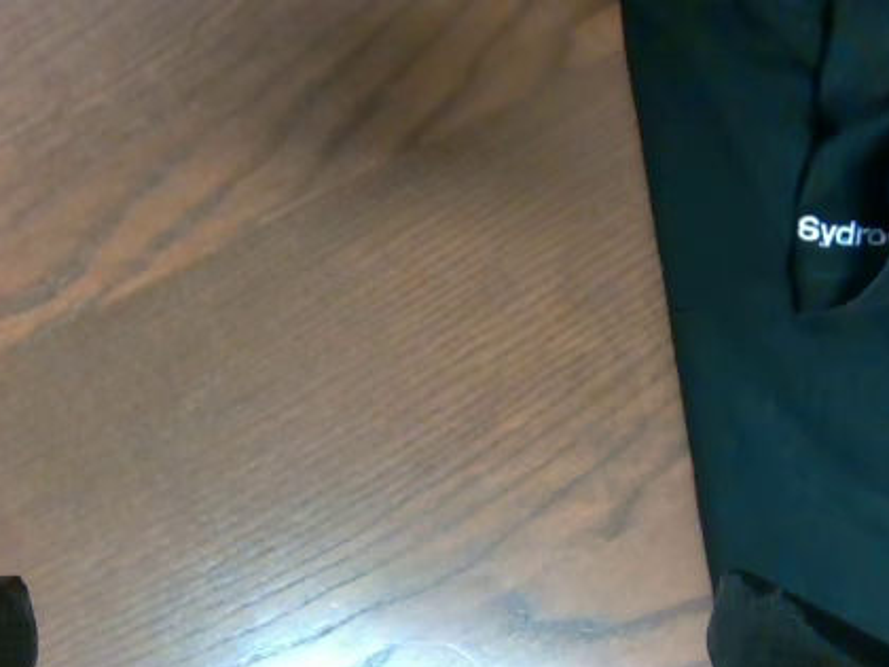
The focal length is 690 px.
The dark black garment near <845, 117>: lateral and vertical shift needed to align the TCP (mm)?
180 right / 54 up
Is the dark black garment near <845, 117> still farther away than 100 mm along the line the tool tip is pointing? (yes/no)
yes
